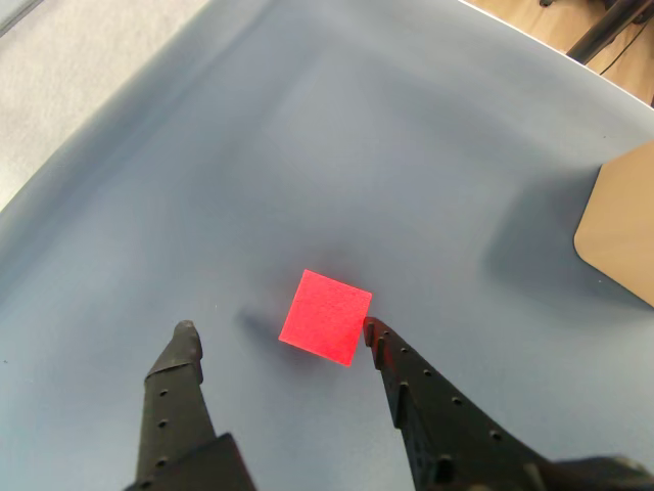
d_depth(the surface at column 518, row 384, the surface at column 86, row 438): 2 centimetres
camera range to the surface at column 96, row 434: 13 centimetres
point-to-point distance the surface at column 518, row 384–the surface at column 356, row 467: 11 centimetres
the surface at column 96, row 434 / the surface at column 419, row 335 distance: 19 centimetres
the surface at column 124, row 464 range from camera: 13 centimetres
